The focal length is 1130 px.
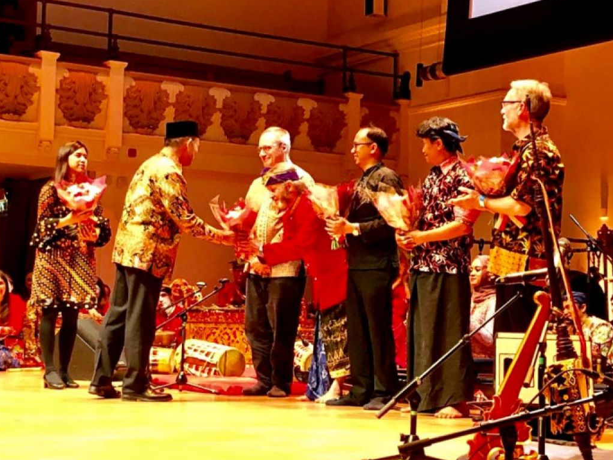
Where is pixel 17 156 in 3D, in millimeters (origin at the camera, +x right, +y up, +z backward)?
(-3182, 806, -12506)

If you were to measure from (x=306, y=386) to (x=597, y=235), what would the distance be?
561cm

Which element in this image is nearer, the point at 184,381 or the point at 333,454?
the point at 333,454

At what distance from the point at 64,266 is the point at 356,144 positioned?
1.89 meters

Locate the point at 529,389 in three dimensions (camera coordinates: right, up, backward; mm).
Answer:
(803, -572, -4079)

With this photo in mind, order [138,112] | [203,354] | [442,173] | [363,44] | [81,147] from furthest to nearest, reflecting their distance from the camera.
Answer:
[363,44] → [138,112] → [203,354] → [81,147] → [442,173]

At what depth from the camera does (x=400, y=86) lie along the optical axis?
15014 millimetres

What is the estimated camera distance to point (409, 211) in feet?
18.8

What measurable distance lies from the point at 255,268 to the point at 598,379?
4.17m

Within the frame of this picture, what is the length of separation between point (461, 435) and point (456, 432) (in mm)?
28

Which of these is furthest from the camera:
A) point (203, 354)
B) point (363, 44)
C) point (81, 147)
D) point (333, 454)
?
point (363, 44)

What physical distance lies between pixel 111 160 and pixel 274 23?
13.6 feet

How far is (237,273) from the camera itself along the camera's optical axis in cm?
1219

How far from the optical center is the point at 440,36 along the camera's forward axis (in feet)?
47.9

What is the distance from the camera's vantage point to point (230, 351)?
26.4 ft

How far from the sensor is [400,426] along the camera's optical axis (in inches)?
201

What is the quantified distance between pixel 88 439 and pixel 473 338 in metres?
3.56

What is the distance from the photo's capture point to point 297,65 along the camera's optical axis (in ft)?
53.0

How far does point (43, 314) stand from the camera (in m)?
6.82

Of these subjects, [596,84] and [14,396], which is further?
[596,84]

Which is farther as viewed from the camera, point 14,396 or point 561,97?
point 561,97

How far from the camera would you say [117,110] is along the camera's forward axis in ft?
42.3

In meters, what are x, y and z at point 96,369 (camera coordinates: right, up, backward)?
(-1.16, -0.77, -6.28)
